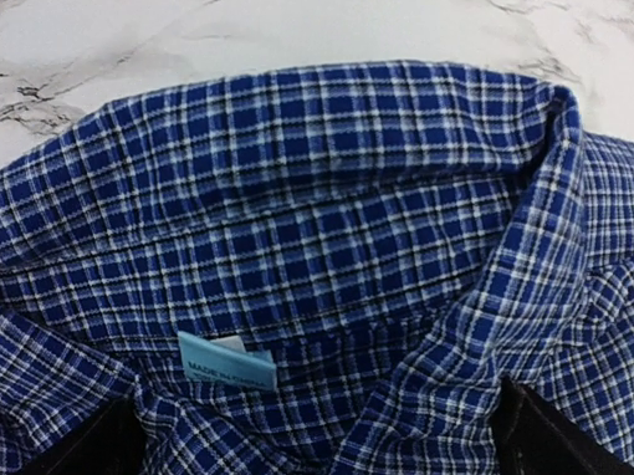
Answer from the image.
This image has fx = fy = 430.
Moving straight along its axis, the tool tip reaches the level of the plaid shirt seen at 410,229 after 33 millimetres.
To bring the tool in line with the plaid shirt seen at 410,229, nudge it right.
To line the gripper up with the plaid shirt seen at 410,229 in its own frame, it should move 25 millimetres right and 36 millimetres up.
